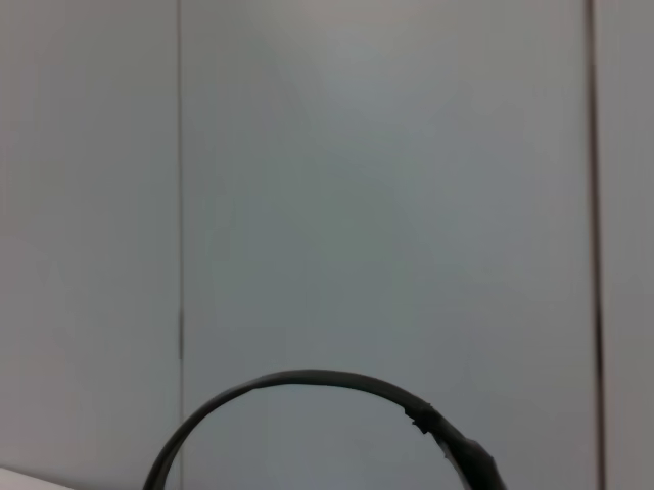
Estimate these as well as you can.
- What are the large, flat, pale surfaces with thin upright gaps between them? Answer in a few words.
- Plain grey panels
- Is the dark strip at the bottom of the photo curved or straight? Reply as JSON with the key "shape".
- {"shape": "curved"}
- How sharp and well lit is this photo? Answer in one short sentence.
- The photo is rather dim and soft, with little fine detail.
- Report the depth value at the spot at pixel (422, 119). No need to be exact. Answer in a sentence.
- It's 48 cm away.
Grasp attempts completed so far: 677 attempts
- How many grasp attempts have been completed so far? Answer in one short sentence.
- 677 grasp attempts have been completed so far.
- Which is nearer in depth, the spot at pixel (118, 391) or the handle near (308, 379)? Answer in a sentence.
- The handle near (308, 379) is the nearer one.
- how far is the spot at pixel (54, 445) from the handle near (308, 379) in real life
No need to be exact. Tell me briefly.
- Around 36 cm.
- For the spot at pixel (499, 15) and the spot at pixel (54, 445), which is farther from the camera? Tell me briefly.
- The spot at pixel (54, 445).
